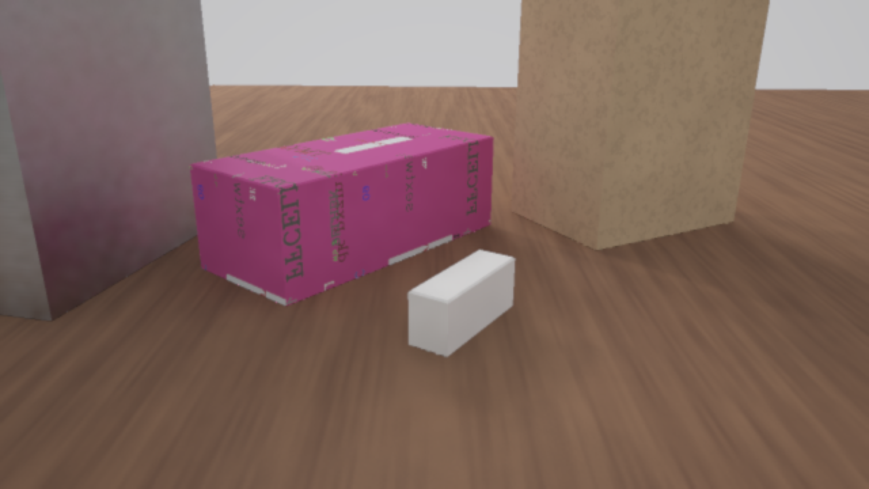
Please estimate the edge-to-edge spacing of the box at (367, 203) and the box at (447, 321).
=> 5.6cm
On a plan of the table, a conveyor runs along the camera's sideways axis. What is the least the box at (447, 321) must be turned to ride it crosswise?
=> 33 degrees
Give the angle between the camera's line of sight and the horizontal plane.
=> 20 degrees
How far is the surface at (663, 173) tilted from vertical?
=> 0 degrees
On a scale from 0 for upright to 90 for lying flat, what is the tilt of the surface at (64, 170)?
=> 0 degrees
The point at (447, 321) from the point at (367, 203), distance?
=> 9.1cm
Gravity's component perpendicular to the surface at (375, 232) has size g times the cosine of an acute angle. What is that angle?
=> 90 degrees
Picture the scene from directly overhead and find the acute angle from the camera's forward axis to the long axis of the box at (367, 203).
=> 40 degrees
